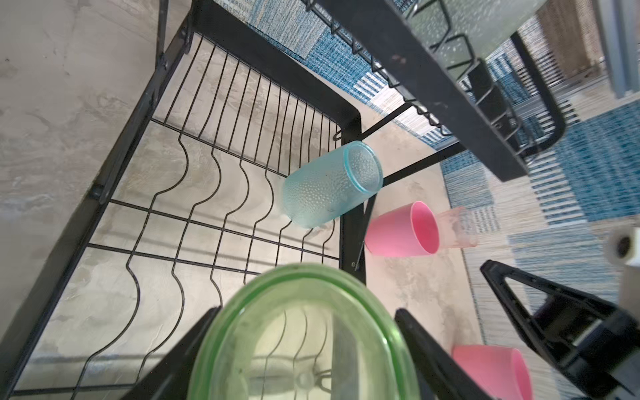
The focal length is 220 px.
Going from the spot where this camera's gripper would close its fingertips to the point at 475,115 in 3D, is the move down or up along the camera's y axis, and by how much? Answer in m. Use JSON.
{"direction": "up", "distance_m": 0.093}

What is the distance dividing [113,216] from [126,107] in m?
0.12

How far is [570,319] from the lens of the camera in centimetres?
19.1

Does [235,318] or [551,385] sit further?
[551,385]

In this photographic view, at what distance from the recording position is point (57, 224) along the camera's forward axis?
0.19 m

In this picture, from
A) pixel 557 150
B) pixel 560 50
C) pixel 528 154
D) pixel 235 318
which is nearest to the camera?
pixel 235 318

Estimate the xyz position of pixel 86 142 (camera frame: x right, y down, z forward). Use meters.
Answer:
(-0.216, -0.046, 0.219)

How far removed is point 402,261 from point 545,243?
38.4 centimetres

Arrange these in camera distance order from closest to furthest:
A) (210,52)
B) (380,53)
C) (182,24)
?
(380,53) < (182,24) < (210,52)

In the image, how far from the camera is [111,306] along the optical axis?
193mm

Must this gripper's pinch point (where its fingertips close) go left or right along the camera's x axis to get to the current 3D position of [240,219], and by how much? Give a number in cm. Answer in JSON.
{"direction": "left", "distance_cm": 7.7}

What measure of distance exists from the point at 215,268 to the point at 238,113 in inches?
7.76

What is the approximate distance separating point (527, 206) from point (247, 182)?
2.327ft

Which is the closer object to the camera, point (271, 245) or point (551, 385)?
point (271, 245)

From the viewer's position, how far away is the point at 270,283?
7.6 cm

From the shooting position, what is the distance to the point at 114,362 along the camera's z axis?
0.604 feet

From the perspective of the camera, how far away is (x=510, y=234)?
0.59 metres

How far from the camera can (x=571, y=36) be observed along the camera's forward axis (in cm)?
45.3

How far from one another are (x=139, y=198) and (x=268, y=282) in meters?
0.21

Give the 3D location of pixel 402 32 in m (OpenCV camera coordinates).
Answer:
(0.040, -0.064, 0.094)

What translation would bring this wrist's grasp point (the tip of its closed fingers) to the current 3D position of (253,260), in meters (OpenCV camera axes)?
(-0.061, 0.021, 0.162)

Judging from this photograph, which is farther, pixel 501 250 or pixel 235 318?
pixel 501 250

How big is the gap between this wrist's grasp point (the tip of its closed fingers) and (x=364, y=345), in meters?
0.03

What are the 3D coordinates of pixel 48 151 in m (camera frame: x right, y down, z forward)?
(-0.234, -0.035, 0.202)

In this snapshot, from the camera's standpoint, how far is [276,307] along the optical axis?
74 mm

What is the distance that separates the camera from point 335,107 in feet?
1.30

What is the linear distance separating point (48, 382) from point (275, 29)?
520 mm
